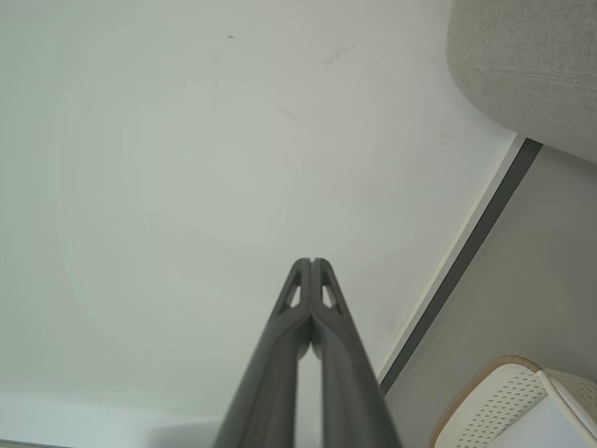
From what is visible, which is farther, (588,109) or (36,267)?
(36,267)

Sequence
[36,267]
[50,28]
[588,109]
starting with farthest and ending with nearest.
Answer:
[36,267]
[50,28]
[588,109]

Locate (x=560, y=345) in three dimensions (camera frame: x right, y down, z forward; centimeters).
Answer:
(42.4, 19.5, 43.8)

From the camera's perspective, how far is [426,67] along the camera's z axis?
50.1 cm

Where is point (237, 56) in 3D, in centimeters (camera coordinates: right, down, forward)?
(-9.4, -25.7, 48.9)

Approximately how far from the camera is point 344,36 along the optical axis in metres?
0.479

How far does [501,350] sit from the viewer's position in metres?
0.544

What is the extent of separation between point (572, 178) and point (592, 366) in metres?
0.308

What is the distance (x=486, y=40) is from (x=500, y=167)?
37.5 centimetres

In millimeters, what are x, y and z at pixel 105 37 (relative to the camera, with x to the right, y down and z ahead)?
(-286, -277, 470)

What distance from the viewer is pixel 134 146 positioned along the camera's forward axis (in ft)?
1.787

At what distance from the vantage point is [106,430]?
93.3 cm

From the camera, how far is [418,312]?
0.742 m

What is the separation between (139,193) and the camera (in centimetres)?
58.3

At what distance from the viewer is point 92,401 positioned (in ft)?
2.816

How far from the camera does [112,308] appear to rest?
2.316ft

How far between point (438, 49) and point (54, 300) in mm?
922

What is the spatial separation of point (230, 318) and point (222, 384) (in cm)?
26.6

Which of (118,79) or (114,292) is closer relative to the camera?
(118,79)

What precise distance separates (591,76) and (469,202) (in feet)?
1.543

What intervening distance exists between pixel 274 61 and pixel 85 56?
0.286 metres

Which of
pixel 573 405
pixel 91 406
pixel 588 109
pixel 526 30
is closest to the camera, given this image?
pixel 588 109

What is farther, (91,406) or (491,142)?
(91,406)
